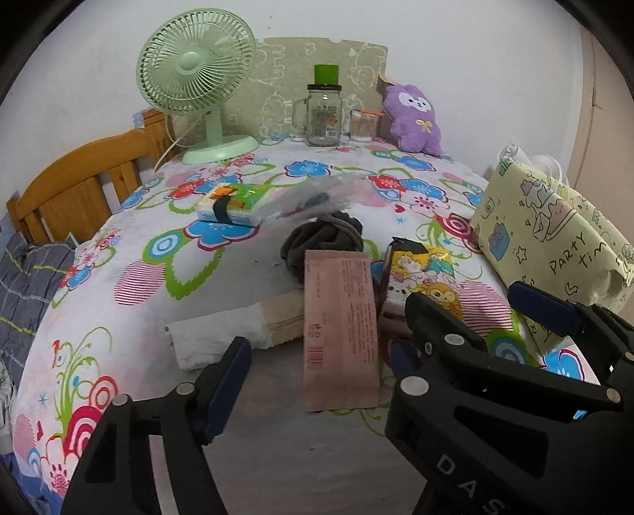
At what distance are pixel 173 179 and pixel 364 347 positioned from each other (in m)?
0.420

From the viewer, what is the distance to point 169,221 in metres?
0.243

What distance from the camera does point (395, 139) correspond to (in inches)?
19.93

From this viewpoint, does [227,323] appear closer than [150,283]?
Yes

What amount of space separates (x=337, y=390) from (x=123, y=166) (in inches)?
29.69

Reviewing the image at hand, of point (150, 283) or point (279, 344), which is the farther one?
point (150, 283)

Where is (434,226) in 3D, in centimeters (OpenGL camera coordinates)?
(12.6, 5.5, -24.2)

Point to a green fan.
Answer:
(198, 79)

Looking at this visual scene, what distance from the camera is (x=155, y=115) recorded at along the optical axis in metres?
0.395

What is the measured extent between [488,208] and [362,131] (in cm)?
43.1

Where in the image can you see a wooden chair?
[79, 190]

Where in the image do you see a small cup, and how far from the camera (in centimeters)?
[363, 125], 49.4 centimeters

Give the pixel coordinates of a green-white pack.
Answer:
(234, 202)

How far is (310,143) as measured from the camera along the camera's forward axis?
0.464 m

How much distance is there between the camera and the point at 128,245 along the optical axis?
0.210 meters

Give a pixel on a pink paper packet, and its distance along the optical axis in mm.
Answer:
(337,329), 126 mm

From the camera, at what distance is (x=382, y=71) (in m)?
0.455

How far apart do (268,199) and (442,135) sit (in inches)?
26.42

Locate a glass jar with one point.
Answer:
(323,115)

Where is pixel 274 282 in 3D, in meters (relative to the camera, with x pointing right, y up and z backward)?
(-0.033, -0.004, -0.177)

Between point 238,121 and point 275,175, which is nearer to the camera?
point 275,175

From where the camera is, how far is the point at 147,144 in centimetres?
44.4

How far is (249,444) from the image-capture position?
0.096m
